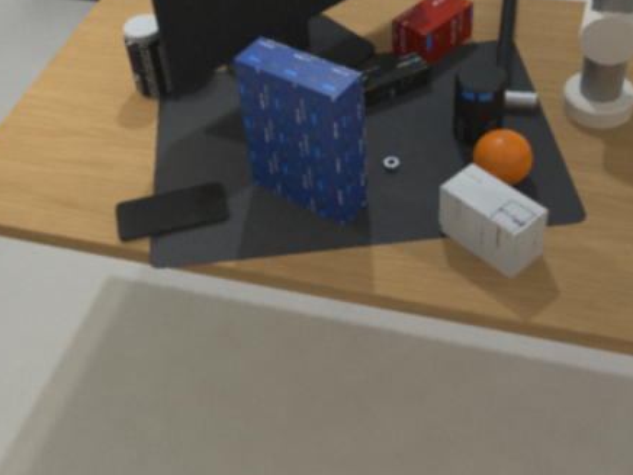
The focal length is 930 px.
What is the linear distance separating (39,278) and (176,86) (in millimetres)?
1002

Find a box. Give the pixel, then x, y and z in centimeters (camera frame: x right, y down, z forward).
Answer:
(433, 26), at (19.0, -34.2, 150.8)

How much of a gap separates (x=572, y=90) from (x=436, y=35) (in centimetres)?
24.0

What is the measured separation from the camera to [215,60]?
4.764ft

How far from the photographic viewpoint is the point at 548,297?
1.205m

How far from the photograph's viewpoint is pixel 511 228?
117.5cm

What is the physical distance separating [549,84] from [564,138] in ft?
0.428

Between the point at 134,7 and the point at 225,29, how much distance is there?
1.267 feet

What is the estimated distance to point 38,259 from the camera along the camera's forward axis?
7.549ft

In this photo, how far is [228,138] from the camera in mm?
1459

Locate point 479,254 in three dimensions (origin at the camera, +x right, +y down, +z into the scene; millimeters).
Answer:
(217, 23, 1253)

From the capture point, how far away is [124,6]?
1745mm

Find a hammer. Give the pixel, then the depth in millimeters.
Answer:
[507,50], 1523 millimeters

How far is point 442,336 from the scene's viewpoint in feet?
6.761

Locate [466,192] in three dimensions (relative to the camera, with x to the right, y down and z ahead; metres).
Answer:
(0.196, -0.059, 1.224)

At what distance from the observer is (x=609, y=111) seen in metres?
1.388
